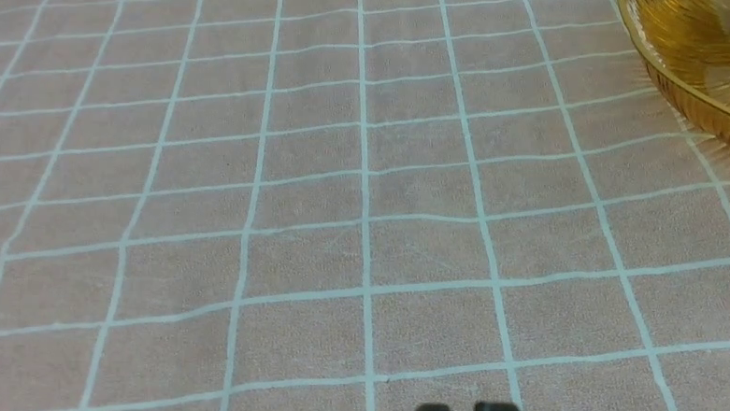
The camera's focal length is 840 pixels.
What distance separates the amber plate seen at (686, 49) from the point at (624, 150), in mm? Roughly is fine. roughly 88 millimetres
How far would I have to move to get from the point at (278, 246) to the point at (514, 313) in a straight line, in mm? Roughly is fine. It's about 102 millimetres.
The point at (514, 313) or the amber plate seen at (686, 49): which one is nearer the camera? The point at (514, 313) sits closer.
